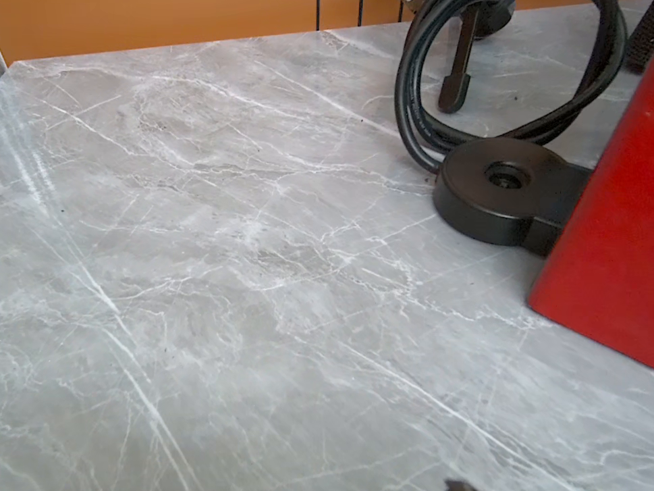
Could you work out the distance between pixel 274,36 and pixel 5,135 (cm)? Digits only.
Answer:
24.1
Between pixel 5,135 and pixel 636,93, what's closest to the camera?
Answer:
pixel 636,93
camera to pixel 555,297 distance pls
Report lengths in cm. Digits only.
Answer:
20.6
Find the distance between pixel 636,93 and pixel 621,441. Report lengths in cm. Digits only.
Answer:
10.8
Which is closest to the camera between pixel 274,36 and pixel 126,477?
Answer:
pixel 126,477
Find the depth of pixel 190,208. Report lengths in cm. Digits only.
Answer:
25.7
